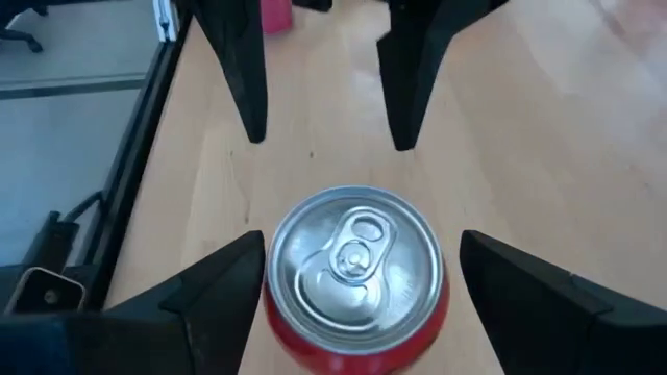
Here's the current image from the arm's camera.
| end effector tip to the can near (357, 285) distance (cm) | 1.4 |
